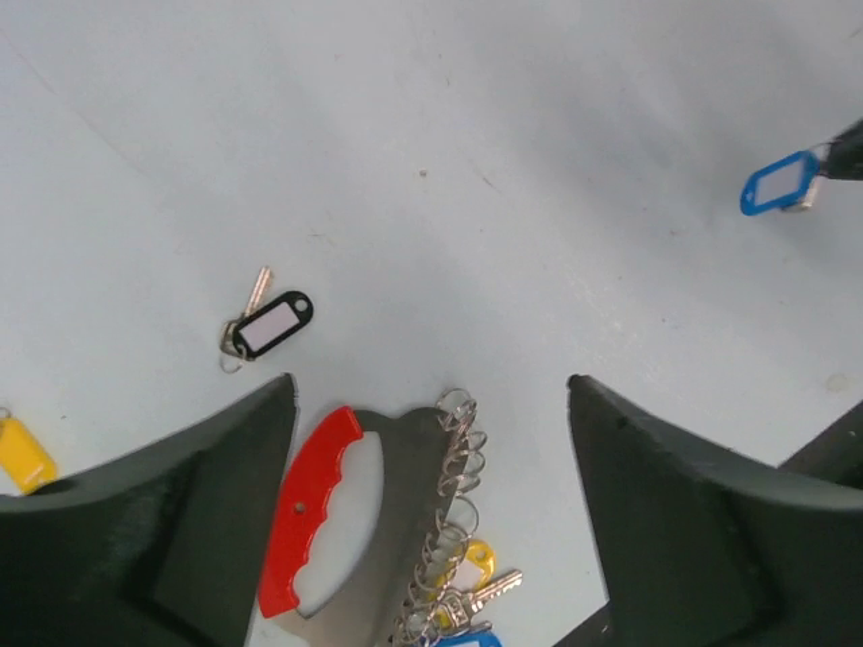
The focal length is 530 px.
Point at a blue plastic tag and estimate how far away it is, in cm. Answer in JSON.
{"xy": [780, 185], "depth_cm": 22.4}
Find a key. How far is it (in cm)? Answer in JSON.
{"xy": [460, 605], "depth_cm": 27.4}
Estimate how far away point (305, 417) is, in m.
0.287
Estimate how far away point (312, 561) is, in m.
0.280
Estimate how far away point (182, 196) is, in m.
0.299
